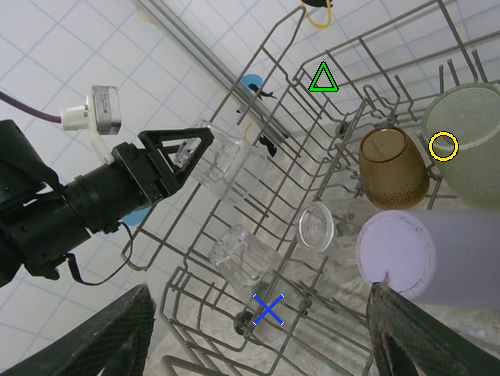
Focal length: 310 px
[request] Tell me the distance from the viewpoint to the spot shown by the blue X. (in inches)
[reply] 18.5
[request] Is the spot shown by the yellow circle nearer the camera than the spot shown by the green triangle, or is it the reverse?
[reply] spot shown by the yellow circle
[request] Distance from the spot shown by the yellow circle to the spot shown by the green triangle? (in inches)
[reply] 16.2
